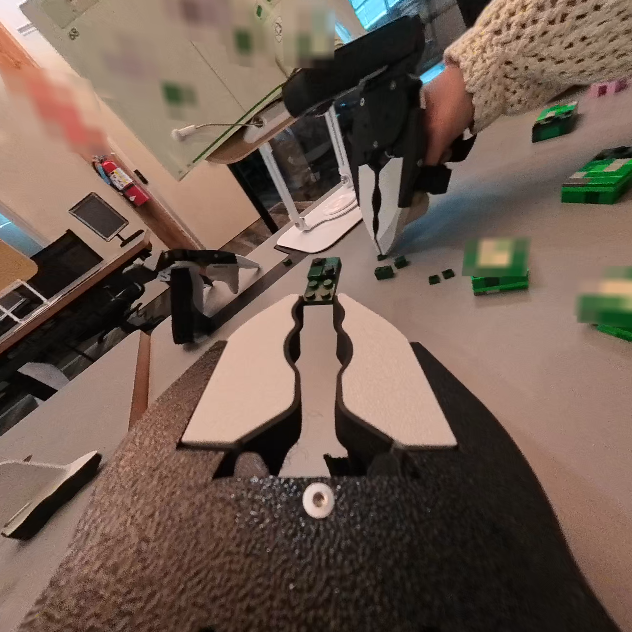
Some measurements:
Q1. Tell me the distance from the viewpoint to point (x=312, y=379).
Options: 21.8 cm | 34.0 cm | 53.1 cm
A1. 21.8 cm

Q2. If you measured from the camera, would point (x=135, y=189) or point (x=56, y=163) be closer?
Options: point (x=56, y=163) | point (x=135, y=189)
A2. point (x=135, y=189)

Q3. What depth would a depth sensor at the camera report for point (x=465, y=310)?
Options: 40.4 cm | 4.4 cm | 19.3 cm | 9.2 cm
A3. 19.3 cm

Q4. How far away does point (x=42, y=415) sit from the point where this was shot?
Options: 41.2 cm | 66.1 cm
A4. 41.2 cm

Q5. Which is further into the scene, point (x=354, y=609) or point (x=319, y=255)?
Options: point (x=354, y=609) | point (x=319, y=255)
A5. point (x=319, y=255)

